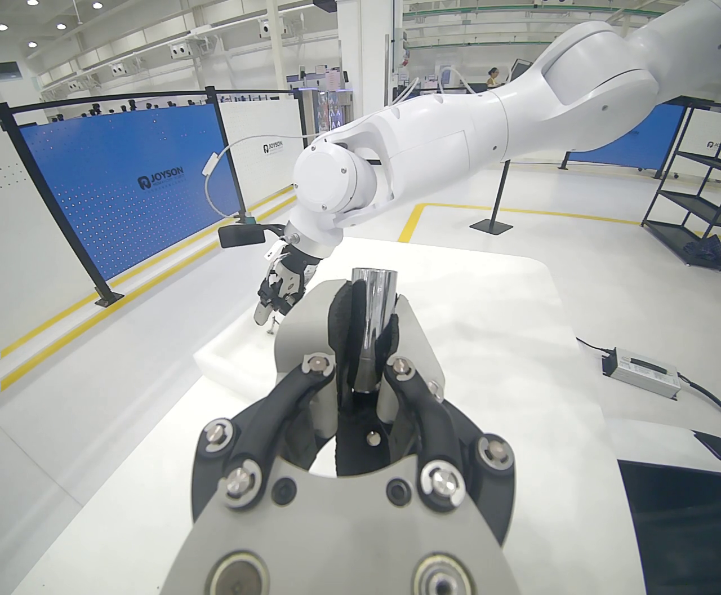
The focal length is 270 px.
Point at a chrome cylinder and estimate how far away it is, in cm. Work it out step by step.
Position in the image: (379, 284)
Opposite edges: (366, 392), (374, 269)
Size in pixels = √((374 - 366)² + (392 - 269)²) = 123 px
Actual size ≈ 5.1 cm
Depth = focal length × actual size / size in pixels = 270 × 5.1 / 123 = 11.2 cm
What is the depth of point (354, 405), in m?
0.114
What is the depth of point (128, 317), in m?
1.638
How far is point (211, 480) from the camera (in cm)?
6.5
